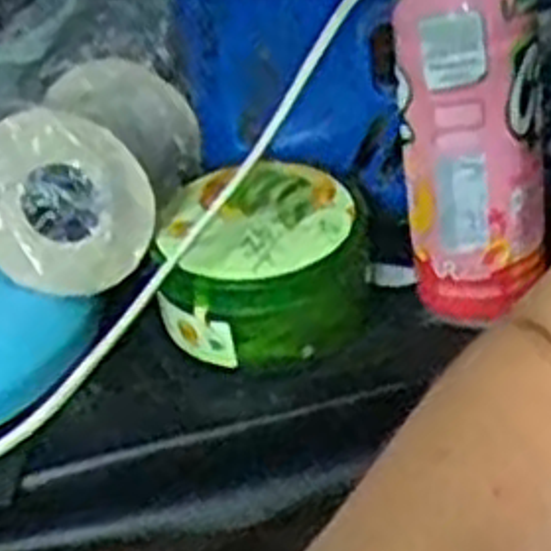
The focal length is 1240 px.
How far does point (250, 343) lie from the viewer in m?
0.577

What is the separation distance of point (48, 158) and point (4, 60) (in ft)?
0.292

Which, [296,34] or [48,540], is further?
[296,34]

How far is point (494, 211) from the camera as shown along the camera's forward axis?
553mm

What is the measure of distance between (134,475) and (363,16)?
232mm

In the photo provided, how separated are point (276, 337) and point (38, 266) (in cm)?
11.5

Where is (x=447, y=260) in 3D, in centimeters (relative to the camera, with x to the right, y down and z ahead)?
(7.9, -0.7, 57.0)

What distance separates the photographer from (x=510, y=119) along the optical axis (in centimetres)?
53.5

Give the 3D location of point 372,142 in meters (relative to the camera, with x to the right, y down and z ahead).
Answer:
(0.049, -0.066, 0.635)

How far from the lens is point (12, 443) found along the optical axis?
0.536 m

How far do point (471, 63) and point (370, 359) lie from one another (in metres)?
0.144

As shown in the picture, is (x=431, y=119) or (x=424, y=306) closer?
(x=431, y=119)

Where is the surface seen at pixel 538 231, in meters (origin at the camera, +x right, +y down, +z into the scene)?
(0.120, -0.020, 0.568)

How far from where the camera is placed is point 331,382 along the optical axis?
57.4 centimetres

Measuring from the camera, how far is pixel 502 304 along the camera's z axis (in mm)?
592

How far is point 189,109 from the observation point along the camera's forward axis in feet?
2.135

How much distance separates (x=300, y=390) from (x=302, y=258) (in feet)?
0.199

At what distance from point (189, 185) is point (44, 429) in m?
0.143

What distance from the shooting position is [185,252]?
1.803ft

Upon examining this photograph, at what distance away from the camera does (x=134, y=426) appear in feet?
1.840
